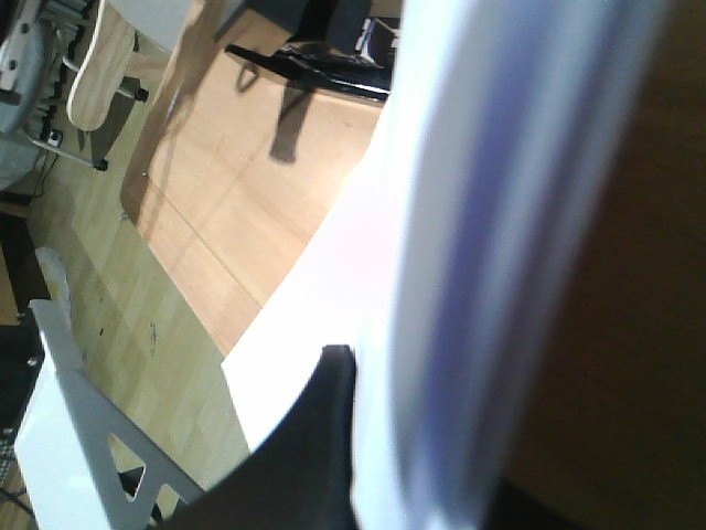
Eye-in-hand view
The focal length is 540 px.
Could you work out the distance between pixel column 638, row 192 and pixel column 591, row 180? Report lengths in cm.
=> It's about 1.5cm.
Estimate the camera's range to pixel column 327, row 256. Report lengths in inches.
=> About 10.8in from the camera.
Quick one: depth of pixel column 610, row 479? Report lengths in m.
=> The depth is 0.166m.
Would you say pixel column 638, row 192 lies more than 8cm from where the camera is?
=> yes
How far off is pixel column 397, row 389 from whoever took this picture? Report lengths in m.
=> I'd estimate 0.096m.
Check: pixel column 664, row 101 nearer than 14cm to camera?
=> no
